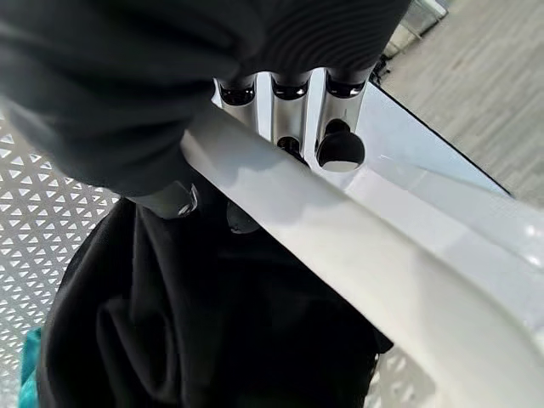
Pixel 274,31 is how far from the camera? [cm] Round it. Reply in plain English.
Answer: 7 centimetres.
From the camera's viewpoint, is pixel 445,320 closer in than pixel 235,214? (Y/N)
Answer: Y
How far are pixel 445,320 and pixel 255,222 from each other? [cm] Round it. Reply in plain English.
Answer: I get 6 centimetres.
Along the viewing direction, how far away is pixel 245,78? [cm] Round it. Reply in plain English.
Answer: 9 centimetres.
What's farther from the viewpoint: pixel 162,120 or pixel 255,222? Reply in plain English.
Answer: I'd go with pixel 255,222.
